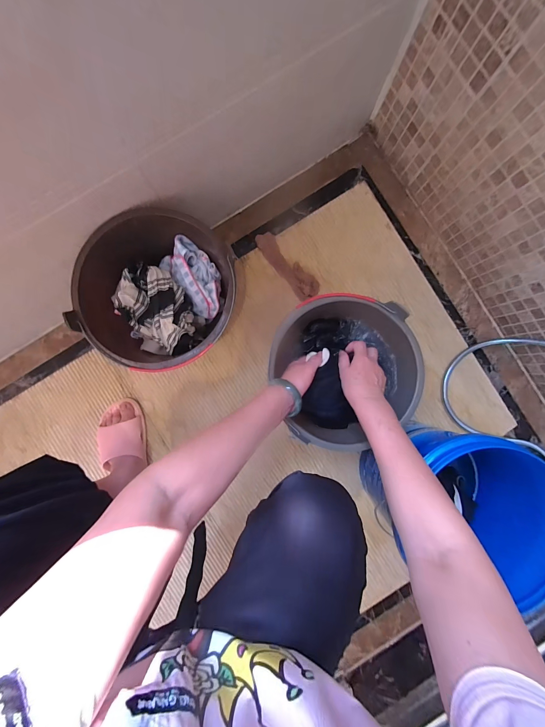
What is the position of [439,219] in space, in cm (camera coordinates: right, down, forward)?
(37.2, -32.0, 61.0)

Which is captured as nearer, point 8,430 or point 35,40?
point 35,40

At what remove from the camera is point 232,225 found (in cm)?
62.1

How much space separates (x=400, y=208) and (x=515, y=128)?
0.787ft

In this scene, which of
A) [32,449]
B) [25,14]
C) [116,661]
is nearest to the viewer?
[116,661]

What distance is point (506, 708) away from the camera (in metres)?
0.17

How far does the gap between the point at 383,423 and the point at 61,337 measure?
27.14 inches

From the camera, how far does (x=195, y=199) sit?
1.656 ft

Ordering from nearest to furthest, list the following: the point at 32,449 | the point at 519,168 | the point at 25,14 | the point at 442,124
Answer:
the point at 25,14, the point at 519,168, the point at 442,124, the point at 32,449

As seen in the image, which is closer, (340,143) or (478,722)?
(478,722)

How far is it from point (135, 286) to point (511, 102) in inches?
24.95

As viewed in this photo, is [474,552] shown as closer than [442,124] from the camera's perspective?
Yes

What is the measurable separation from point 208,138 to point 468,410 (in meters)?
0.74

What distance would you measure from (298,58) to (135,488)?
591 mm

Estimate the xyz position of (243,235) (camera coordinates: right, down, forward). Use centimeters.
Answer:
(-6.8, -29.6, 63.1)

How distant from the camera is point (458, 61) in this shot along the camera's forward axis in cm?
41.3

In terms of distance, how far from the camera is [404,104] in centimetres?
51.8

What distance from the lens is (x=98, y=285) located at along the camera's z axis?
0.48 metres

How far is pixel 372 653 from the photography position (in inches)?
24.00

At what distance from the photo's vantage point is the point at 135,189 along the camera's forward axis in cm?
42.1

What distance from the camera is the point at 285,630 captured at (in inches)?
11.97

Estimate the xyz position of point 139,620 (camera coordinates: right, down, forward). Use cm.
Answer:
(-9.0, 17.4, 18.5)

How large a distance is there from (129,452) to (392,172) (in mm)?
845
